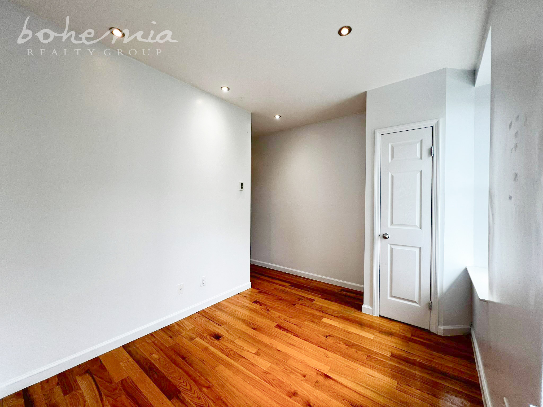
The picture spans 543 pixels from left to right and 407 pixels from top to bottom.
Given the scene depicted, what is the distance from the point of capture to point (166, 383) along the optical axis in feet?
5.47

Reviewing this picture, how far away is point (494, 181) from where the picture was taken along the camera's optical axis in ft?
4.52

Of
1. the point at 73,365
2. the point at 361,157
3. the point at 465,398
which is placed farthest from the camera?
the point at 361,157

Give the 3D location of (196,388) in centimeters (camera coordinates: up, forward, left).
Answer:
(-131, 163, 53)

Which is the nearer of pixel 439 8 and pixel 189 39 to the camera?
pixel 439 8

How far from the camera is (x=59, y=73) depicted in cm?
177

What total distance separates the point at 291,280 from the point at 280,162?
2.16m

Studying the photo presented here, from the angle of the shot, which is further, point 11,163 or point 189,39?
point 189,39

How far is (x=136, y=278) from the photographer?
2.21 meters

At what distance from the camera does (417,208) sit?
7.85 ft

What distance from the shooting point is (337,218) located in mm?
3686

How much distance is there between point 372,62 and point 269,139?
2.60 metres

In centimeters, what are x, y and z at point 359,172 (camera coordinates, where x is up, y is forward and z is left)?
(47, 345, -132)

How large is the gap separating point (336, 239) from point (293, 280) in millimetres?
998

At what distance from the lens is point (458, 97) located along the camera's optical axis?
2.24 m

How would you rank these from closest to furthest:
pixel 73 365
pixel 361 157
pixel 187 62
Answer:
pixel 73 365 → pixel 187 62 → pixel 361 157

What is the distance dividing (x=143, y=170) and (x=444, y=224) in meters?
2.99

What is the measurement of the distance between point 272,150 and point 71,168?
127 inches

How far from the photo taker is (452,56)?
207cm

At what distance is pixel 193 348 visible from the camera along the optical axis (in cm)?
206

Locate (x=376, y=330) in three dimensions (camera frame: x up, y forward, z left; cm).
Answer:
(-131, 236, -107)

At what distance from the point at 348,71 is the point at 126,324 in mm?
3285
